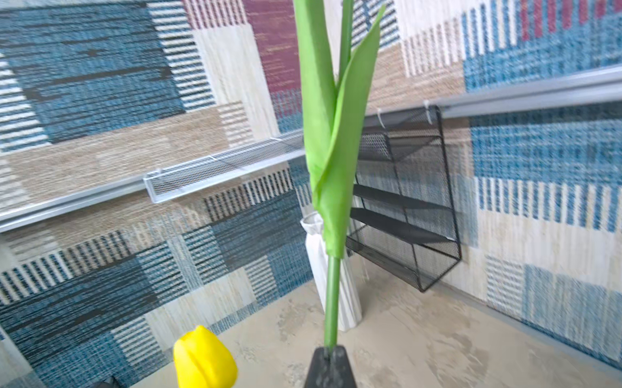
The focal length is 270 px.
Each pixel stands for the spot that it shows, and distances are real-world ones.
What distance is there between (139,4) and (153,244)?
19.17 inches

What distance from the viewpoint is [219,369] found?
0.166 metres

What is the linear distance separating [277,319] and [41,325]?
0.491m

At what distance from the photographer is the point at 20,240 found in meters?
0.575

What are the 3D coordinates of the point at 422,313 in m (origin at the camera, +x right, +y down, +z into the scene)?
(0.239, 0.239, 0.557)

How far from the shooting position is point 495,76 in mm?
405

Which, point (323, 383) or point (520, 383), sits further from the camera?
point (520, 383)

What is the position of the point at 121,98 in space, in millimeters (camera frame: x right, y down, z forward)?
(-399, -187, 621)

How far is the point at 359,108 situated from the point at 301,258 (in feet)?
2.608

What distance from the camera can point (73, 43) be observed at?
57.8 cm

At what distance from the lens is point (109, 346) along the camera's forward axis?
66.2 cm

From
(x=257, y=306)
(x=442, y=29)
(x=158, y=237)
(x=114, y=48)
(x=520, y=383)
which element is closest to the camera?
(x=520, y=383)

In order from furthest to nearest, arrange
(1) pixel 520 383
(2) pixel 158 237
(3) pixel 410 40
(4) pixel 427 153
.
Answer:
(2) pixel 158 237
(4) pixel 427 153
(3) pixel 410 40
(1) pixel 520 383

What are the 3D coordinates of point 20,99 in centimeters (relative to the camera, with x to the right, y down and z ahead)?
(-53.5, -16.2, 55.5)

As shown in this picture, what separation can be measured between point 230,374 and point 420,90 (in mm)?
534

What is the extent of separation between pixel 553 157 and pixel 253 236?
0.674m

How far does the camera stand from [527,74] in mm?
369

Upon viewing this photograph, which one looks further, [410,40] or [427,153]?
[427,153]

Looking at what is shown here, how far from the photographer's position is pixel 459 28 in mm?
427

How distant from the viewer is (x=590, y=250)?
365mm

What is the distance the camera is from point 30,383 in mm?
607

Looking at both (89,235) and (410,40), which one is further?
(89,235)

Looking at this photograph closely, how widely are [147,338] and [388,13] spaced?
881 millimetres
